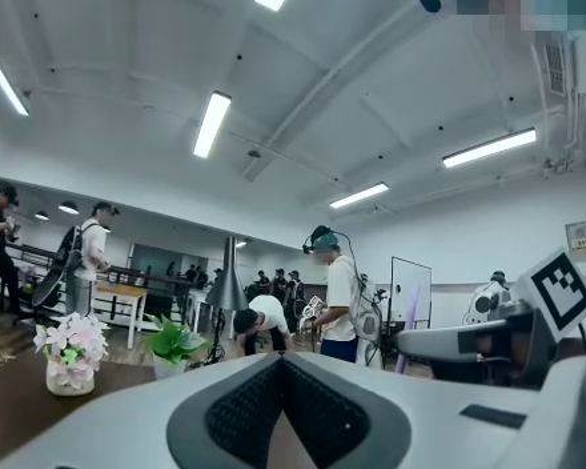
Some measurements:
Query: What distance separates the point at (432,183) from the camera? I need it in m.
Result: About 3.321 m.
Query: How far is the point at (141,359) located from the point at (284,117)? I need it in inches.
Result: About 147.6 in.
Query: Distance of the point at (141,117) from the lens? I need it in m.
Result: About 2.750 m.
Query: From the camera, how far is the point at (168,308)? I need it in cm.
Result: About 404.1 cm.
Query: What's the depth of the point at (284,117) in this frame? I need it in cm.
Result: About 285.6 cm.
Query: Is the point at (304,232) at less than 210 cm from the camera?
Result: No.
